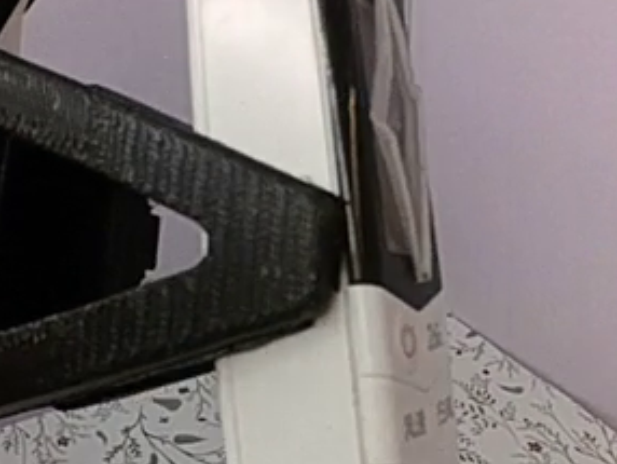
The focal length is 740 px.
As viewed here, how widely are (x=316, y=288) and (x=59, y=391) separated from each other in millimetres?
37

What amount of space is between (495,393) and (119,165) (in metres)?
0.700

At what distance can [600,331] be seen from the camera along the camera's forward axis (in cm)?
68.0

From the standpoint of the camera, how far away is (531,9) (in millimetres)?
668

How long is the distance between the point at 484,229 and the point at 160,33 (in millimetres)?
400

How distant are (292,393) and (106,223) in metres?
0.064

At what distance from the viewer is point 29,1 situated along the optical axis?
144mm

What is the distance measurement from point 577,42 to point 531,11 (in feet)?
0.201

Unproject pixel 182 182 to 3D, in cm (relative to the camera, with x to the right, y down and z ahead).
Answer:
(-1.5, -0.6, 8.9)

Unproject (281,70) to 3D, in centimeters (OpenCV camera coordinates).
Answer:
(-0.4, -2.1, 9.4)

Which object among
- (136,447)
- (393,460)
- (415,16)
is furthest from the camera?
(415,16)

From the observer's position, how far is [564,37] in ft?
2.112

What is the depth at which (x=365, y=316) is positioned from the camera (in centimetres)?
8.7

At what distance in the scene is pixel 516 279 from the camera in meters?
0.766

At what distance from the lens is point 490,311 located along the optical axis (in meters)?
0.813

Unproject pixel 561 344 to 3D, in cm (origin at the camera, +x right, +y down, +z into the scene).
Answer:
(26.4, 11.5, 72.9)

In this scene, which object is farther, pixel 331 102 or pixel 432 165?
pixel 432 165

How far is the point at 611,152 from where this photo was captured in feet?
2.059

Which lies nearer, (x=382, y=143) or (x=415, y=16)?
(x=382, y=143)

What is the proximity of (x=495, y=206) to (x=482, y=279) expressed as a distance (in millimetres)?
93

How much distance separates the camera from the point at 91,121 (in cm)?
9.2

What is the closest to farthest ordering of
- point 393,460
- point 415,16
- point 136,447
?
1. point 393,460
2. point 136,447
3. point 415,16
